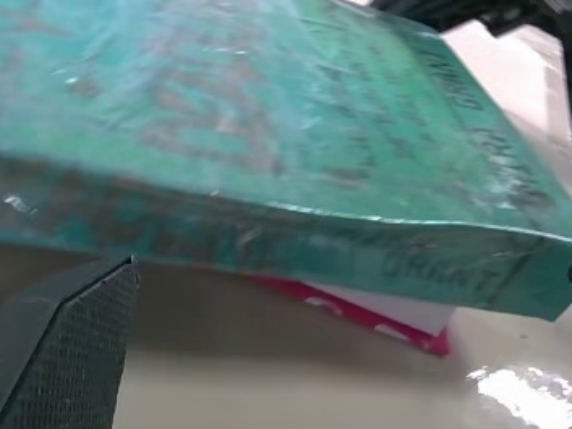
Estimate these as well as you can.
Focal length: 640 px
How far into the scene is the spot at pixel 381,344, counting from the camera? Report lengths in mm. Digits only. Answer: 212
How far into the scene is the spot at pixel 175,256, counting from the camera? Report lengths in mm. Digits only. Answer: 154
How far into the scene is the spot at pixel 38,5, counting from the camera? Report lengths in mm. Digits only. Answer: 196
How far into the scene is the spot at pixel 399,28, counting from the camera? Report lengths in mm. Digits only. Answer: 307
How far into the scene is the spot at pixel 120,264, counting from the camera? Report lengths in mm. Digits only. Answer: 98
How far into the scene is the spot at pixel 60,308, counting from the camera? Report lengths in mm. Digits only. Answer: 75
